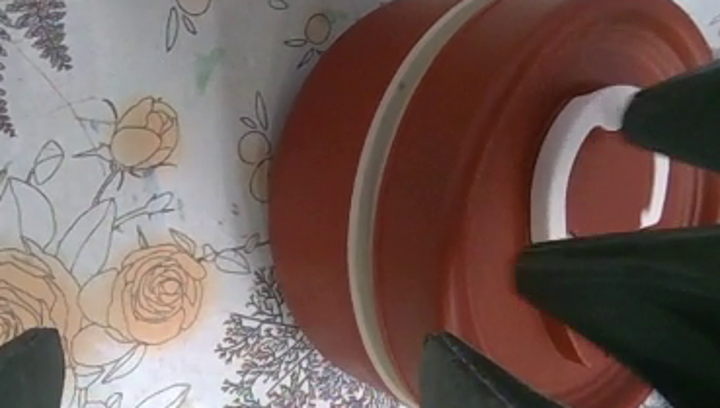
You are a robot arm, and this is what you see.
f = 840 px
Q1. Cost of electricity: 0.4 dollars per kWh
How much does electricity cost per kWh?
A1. 0.4 dollars

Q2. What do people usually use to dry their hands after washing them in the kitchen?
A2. A towel

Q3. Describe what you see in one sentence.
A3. Dark gripper fingers are at the white handle of a reddish-brown lidded container, which sits on a pale cloth printed with peach roses and leafy sprigs.

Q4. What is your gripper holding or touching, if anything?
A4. It seems to be at the lid's white handle

Q5. The red-lidded bowl at <457, 213> or the spot at pixel <159, 303>: which one is farther away from the camera?
A5. spot at pixel <159, 303>

Q6. Okay, the spot at pixel <457, 297> versus the spot at pixel <619, 328>: which one's closer to the camera?
A6. spot at pixel <619, 328>

